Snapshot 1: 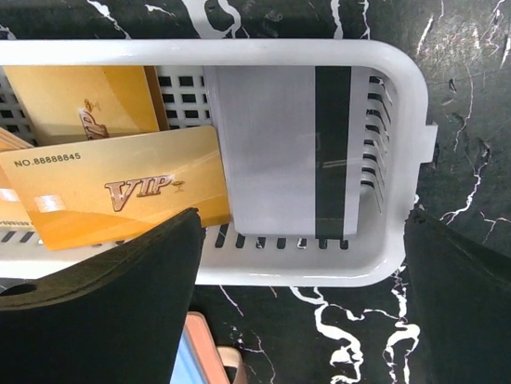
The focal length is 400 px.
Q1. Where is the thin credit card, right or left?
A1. Left

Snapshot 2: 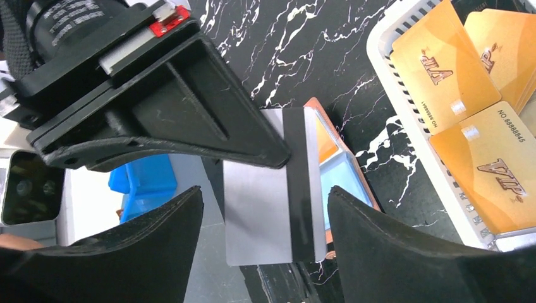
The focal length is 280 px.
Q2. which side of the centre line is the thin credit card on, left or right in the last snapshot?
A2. Right

